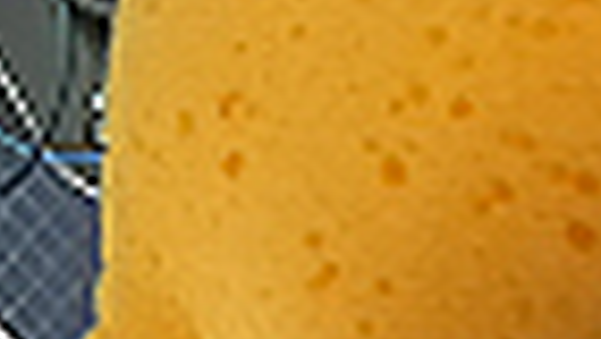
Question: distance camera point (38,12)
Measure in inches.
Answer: I'd say 19.4in.

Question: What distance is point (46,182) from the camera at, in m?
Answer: 0.893m or so.

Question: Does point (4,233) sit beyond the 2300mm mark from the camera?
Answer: No

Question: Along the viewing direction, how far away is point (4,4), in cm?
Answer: I'd estimate 50.4cm.

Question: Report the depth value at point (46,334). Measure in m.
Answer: I'd estimate 1.018m.

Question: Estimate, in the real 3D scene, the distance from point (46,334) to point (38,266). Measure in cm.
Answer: They're about 11.6cm apart.

